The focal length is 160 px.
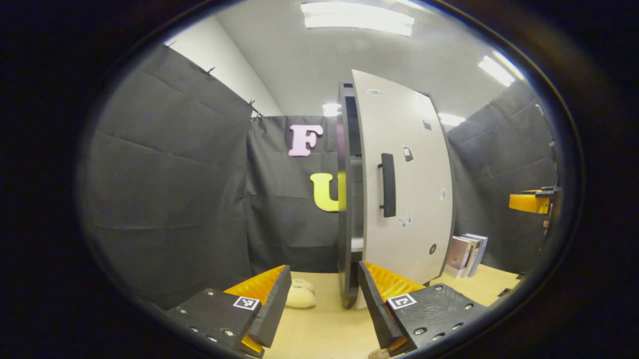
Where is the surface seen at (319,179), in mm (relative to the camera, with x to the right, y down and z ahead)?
(8, -12, 1249)

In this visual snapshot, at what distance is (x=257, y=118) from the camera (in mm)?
1406

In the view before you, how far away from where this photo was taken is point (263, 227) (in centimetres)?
104.2

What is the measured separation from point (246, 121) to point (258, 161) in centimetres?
54.5

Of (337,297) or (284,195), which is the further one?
(284,195)

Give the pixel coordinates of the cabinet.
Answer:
[345,199]

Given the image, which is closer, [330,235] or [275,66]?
[330,235]

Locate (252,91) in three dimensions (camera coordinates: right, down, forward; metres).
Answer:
(-1.098, -1.693, 2.132)

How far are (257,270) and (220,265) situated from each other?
0.345m

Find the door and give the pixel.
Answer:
[404, 179]

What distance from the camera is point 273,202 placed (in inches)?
42.86

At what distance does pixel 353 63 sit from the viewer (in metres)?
1.863

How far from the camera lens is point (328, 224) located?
1.083 m

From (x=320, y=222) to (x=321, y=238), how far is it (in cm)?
13.0

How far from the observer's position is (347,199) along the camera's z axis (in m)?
0.464

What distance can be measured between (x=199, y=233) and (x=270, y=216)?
51.6 centimetres

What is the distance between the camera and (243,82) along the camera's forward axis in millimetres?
1826

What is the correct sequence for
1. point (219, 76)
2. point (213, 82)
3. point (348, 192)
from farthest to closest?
point (219, 76)
point (213, 82)
point (348, 192)

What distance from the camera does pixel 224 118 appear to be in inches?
40.94

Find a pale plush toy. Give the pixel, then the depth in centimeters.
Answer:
(300, 294), 48.7 centimeters
